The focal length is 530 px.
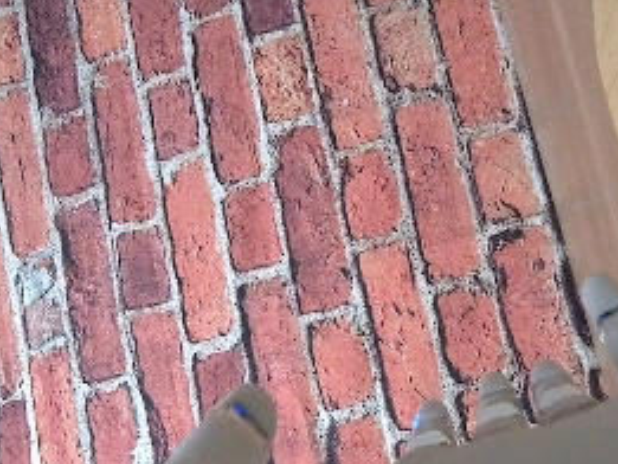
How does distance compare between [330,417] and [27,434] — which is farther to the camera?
[27,434]

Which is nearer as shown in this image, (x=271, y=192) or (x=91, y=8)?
(x=271, y=192)

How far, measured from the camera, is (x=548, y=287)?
1.617 ft

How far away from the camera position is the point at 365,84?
59.4cm

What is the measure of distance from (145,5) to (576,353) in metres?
0.61

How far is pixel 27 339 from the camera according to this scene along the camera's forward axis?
68.4 cm

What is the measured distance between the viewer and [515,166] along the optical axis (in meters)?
0.53

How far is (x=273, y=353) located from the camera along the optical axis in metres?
0.57

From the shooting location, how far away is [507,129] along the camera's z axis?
53.6 centimetres

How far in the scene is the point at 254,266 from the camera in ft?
1.96

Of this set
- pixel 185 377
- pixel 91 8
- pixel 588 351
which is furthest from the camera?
pixel 91 8

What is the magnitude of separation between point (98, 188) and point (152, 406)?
243mm

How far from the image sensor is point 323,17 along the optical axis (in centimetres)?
62.7

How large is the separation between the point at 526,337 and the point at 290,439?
0.27m

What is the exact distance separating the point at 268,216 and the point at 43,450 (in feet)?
1.19

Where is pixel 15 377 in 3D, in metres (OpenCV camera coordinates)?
(-0.341, 0.165, 0.691)

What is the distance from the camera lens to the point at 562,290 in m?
0.49

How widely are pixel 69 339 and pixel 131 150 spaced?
0.21 m

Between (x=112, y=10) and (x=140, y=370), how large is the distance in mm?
398

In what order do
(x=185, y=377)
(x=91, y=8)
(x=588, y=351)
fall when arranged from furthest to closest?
(x=91, y=8) > (x=185, y=377) > (x=588, y=351)

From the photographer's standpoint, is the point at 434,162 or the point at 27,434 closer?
the point at 434,162

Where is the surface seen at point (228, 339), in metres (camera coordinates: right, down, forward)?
(-0.083, 0.110, 0.591)

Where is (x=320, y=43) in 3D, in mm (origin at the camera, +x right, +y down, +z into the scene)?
(20, -189, 621)
